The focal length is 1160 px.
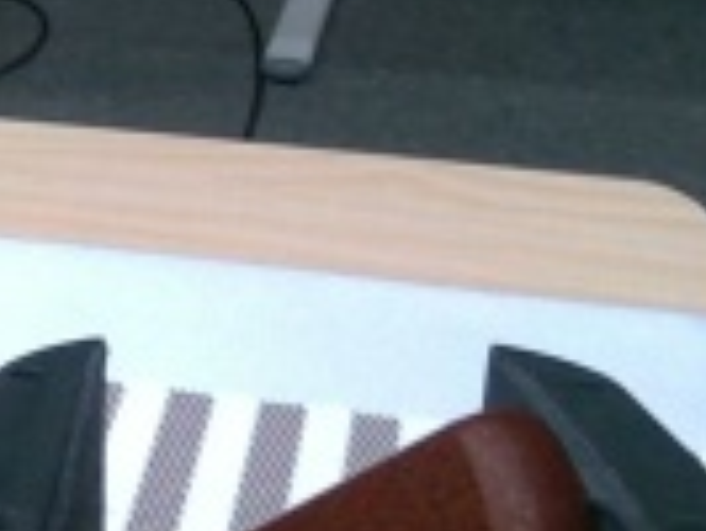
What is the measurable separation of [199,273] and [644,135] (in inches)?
57.10

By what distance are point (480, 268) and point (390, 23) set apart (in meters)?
1.559

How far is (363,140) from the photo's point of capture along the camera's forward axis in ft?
5.343

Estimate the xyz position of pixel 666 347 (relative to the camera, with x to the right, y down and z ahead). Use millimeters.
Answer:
(78, 22, 307)

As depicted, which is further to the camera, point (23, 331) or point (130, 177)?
point (130, 177)

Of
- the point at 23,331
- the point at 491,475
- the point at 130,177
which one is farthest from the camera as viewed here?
the point at 130,177

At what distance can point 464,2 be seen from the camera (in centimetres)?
194.6

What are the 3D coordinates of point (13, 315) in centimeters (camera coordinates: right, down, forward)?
(-9.1, 1.3, 30.2)

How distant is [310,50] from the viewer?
1.721 metres

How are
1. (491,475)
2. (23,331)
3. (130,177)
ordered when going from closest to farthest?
1. (491,475)
2. (23,331)
3. (130,177)

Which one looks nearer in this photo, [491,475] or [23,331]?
[491,475]

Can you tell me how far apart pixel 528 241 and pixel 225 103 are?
1330 mm

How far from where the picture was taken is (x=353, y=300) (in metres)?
0.315

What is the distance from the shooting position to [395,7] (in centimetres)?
191.5

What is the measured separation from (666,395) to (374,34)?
5.276 feet

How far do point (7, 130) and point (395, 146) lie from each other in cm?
123.9

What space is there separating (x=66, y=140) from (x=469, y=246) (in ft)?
0.476

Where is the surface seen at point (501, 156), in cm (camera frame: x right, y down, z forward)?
(19.4, -14.4, 162.4)

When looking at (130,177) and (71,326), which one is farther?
(130,177)

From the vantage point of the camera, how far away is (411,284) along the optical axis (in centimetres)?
32.2

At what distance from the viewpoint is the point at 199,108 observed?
1.650 metres

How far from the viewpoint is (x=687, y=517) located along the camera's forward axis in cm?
7.6

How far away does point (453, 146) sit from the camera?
1637 millimetres
